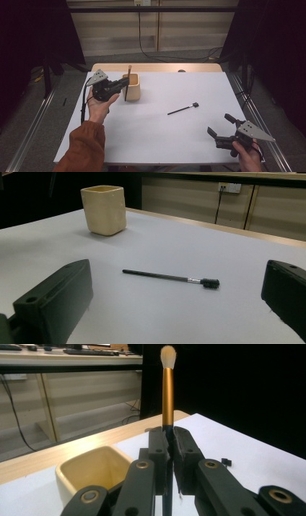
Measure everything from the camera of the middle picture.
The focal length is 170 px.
the black brush at (171, 278)–the cup at (103, 209) distance: 236 mm
the cup at (103, 209) width across: 100 mm
which farther the black brush at (171, 278) or the cup at (103, 209): the cup
